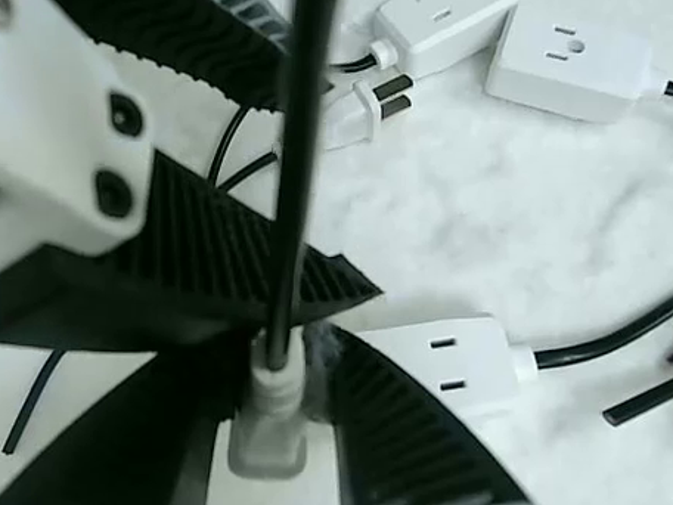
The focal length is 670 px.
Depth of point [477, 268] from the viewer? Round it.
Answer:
0.22 metres
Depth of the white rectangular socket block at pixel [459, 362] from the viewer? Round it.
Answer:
0.21 metres
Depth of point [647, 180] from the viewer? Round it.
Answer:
0.24 metres
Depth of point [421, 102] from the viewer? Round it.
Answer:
0.25 metres
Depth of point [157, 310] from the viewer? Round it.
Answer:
0.08 metres
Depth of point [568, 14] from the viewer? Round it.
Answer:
0.27 metres
